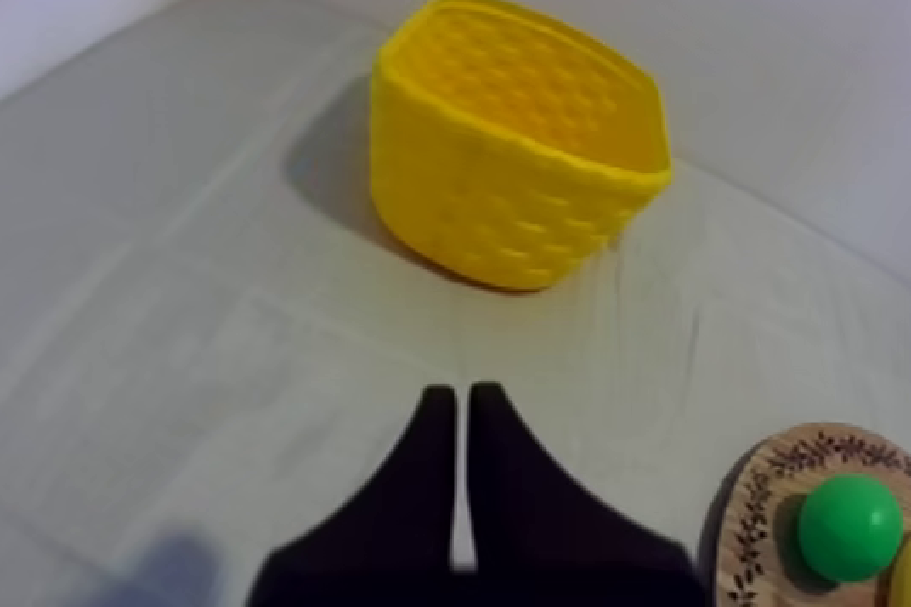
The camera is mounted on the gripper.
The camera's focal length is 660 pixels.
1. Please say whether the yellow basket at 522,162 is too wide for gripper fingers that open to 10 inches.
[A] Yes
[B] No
[B] No
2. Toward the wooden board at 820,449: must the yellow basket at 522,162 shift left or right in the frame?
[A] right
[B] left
[A] right
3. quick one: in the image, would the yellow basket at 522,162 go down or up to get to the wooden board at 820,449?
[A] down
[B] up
[A] down
